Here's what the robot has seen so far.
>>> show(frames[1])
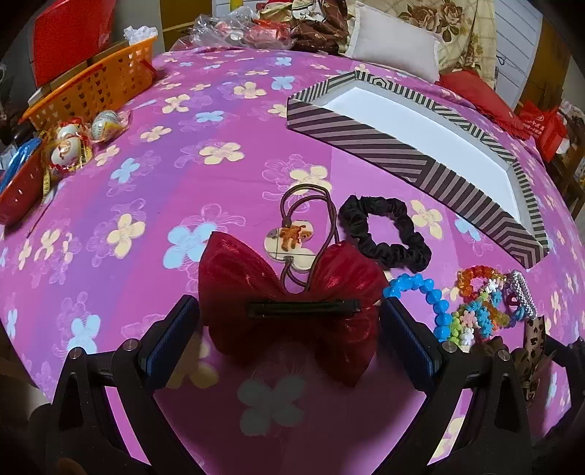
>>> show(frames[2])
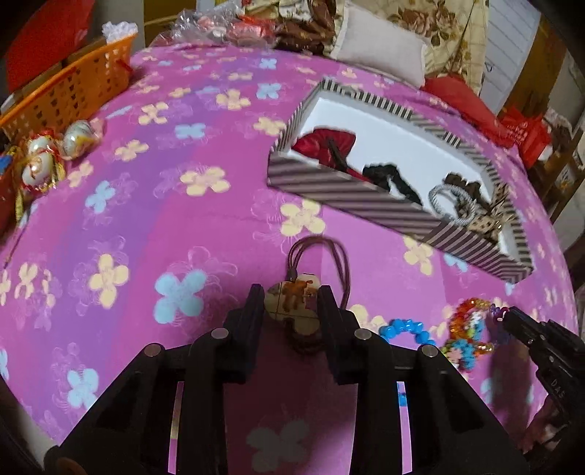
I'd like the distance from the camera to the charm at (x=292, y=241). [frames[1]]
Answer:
14.3 centimetres.
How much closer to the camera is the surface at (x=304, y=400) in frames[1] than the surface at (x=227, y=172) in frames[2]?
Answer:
9.5 centimetres.
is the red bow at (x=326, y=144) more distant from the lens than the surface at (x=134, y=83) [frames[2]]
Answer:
No.
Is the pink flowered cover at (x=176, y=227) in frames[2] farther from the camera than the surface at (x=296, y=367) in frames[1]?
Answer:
Yes.
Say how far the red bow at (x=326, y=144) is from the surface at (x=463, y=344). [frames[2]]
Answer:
21.4 centimetres.
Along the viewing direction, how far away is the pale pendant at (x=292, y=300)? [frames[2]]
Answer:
12.2 centimetres.
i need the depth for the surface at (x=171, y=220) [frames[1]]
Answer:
15.4 centimetres.
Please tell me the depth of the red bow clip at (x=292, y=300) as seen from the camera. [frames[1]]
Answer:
11.0 centimetres.
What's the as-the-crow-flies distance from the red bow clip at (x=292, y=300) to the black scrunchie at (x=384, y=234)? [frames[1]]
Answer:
9.0 centimetres.
